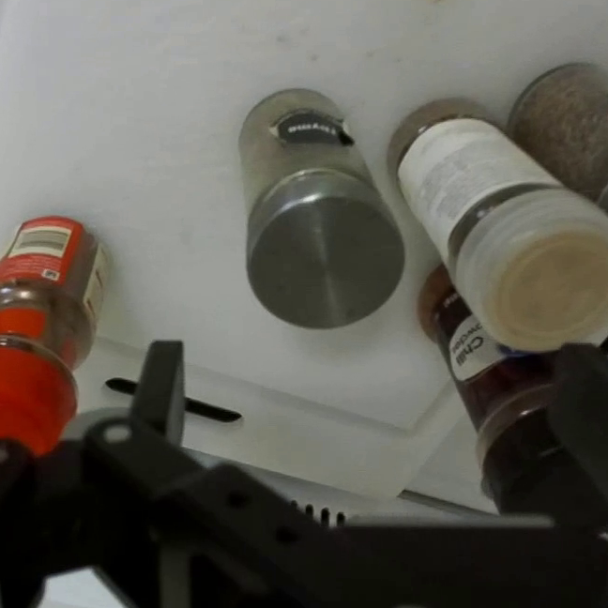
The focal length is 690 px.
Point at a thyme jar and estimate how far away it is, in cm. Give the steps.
Location: (325, 238)
Edge pixels: (246, 242), (373, 179)
Apparent span = sqrt((373 - 246)**2 + (242 - 179)**2) = 142 px
True span ~ 4.2 cm
Depth = focal length * true span / apparent span = 690 * 4.2 / 142 = 20.4 cm
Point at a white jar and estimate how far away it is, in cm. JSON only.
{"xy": [484, 204], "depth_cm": 19.4}
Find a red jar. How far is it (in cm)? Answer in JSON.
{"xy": [20, 350], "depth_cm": 21.1}
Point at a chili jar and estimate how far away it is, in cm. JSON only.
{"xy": [487, 373], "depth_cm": 25.3}
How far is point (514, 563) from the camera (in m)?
0.09
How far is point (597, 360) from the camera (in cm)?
14.3
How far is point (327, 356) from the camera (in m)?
0.34
